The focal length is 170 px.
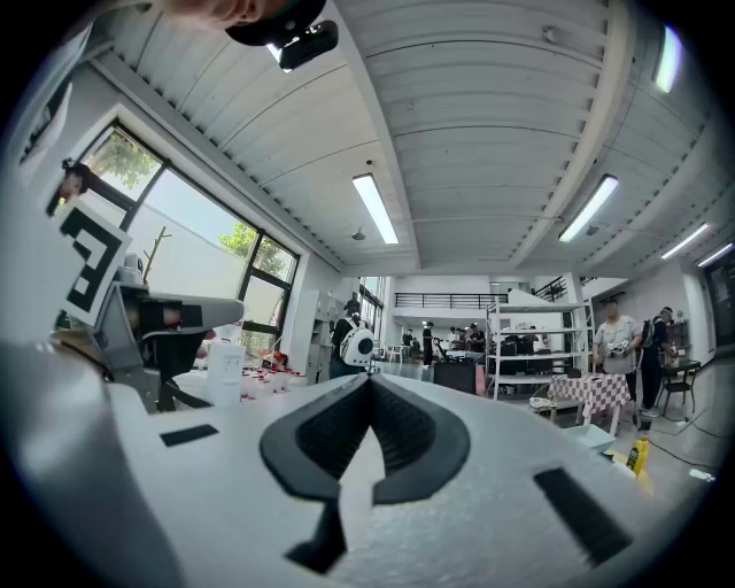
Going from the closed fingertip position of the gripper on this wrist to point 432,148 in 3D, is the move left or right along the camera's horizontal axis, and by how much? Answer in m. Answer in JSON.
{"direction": "right", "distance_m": 0.623}

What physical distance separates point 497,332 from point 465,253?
5.113 ft

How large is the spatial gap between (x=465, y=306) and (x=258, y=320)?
20.397 feet

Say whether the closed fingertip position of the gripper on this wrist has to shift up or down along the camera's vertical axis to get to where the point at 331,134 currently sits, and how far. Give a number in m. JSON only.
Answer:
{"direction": "up", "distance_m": 1.538}

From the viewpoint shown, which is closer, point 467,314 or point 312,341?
point 312,341

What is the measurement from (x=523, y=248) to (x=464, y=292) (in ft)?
12.423

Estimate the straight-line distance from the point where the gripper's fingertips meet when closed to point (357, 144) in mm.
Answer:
1970

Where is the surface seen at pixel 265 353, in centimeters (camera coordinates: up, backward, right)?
(-111.1, -263.2, -177.7)

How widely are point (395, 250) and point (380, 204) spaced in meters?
1.691

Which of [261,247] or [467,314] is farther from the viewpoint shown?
[467,314]

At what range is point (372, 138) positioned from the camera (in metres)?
1.325

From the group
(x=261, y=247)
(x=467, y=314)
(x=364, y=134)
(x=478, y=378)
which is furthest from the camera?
(x=467, y=314)

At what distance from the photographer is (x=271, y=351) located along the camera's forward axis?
2.672m

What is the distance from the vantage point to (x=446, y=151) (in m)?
1.319

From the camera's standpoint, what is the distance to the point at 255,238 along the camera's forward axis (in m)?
2.430

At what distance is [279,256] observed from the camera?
296.2 centimetres

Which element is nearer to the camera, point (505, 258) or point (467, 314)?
point (505, 258)

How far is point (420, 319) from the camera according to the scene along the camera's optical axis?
623.2 cm

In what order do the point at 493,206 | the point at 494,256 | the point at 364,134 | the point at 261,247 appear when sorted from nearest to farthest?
the point at 364,134
the point at 493,206
the point at 261,247
the point at 494,256

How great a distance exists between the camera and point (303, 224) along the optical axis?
2826 millimetres

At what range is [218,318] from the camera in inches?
5.21

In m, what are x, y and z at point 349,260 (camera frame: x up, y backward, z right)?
(0.684, -4.003, -0.441)

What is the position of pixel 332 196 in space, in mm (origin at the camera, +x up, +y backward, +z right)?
(1253, -2152, -488)

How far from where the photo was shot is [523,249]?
232.6 centimetres

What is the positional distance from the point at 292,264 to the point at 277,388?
2.215m

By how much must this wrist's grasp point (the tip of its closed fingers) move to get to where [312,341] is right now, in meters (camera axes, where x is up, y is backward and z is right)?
(-0.843, -2.686, -0.938)

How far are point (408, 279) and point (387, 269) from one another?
3.078m
